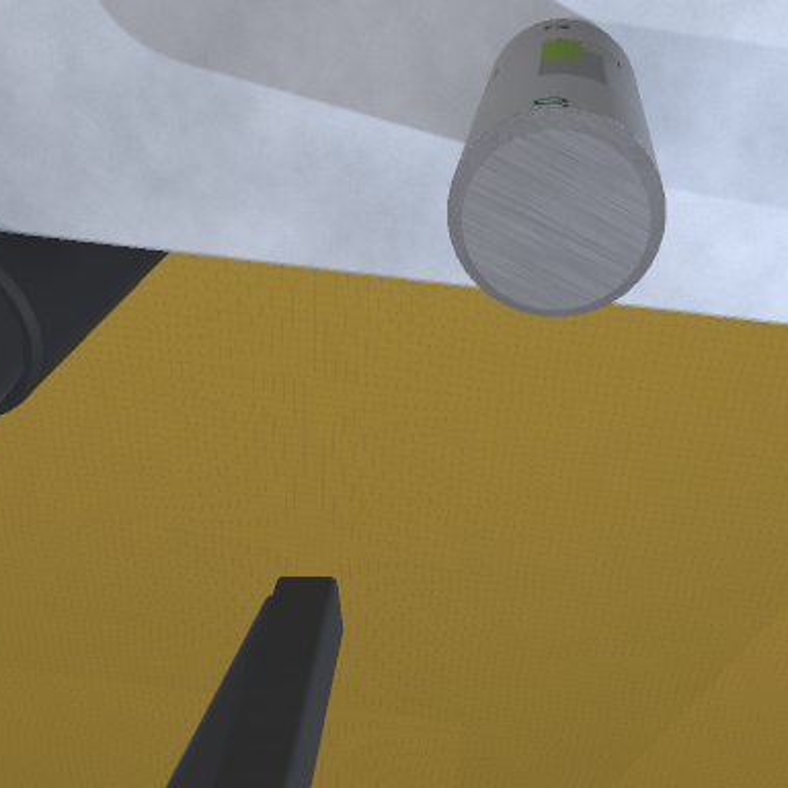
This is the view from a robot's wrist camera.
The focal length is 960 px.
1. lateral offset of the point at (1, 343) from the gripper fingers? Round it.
Left: 8 inches
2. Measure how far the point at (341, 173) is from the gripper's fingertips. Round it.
11 inches
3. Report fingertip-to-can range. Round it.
5 inches
